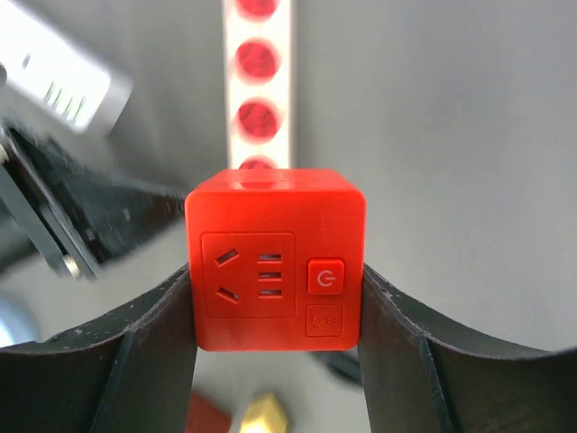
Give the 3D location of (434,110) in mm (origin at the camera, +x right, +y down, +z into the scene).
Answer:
(116, -87, 280)

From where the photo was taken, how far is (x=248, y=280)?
113mm

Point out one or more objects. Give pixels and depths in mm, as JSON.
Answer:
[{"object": "red cube plug", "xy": [275, 271], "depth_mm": 113}]

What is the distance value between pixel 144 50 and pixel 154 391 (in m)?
0.315

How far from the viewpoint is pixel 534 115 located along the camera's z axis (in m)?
0.268

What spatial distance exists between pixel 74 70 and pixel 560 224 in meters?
0.418

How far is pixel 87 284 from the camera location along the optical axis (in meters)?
0.361

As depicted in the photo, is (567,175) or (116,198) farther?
(567,175)

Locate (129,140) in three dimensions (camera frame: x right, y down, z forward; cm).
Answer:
(-14.9, -7.4, 33.0)

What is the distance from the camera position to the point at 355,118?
29.2cm

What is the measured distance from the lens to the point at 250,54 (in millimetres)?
269

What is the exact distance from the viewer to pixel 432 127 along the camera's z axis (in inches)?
11.11

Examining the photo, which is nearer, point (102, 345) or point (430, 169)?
point (102, 345)

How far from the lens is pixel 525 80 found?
26.6cm

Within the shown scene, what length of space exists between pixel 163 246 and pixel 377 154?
0.215 meters

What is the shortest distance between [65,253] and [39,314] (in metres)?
0.226

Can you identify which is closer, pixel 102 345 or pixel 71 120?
pixel 102 345

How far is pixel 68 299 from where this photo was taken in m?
0.368
